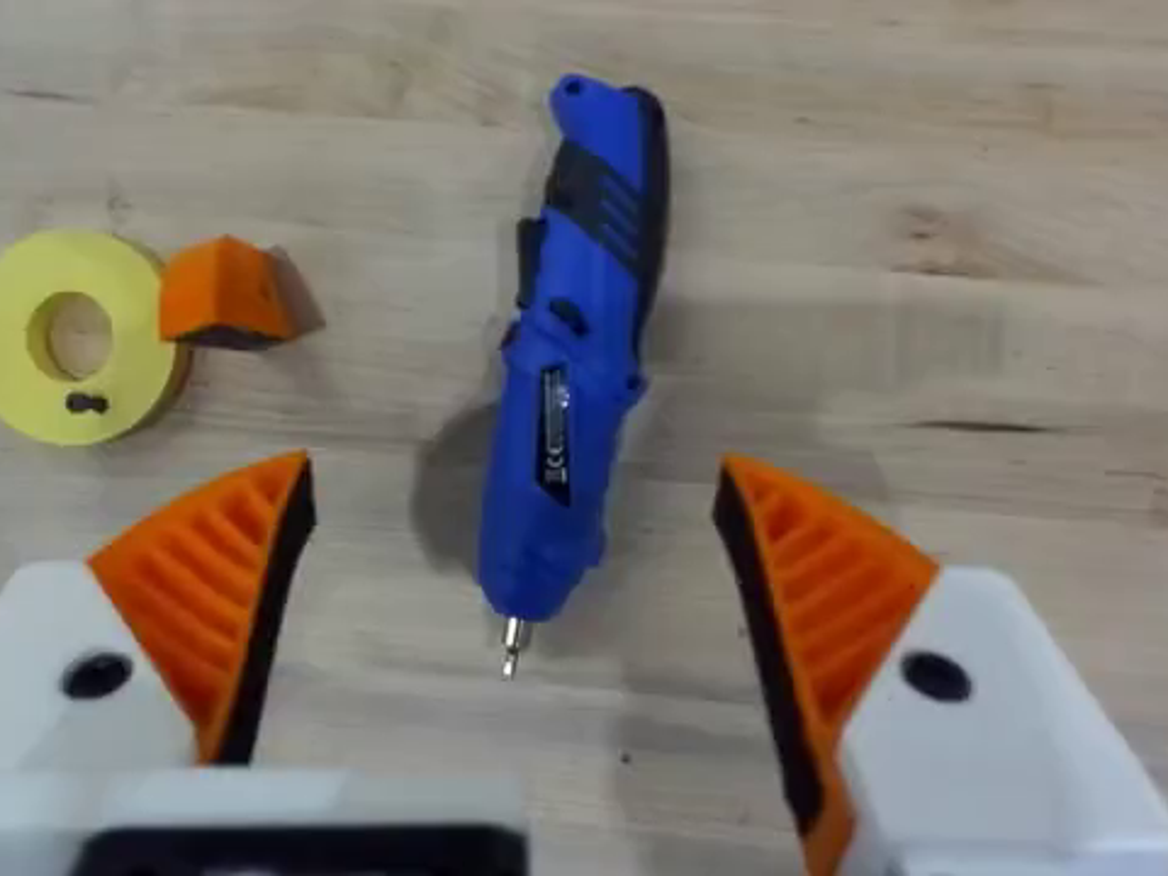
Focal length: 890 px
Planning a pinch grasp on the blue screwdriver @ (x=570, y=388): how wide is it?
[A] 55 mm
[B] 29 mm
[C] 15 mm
A
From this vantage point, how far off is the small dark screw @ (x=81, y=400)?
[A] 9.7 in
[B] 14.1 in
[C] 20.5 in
B
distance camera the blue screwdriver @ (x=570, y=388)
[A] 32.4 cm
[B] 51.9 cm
A
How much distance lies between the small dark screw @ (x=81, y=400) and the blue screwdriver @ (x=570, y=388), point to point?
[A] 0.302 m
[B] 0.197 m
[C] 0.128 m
B
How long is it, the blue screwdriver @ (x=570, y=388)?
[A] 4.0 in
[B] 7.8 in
B
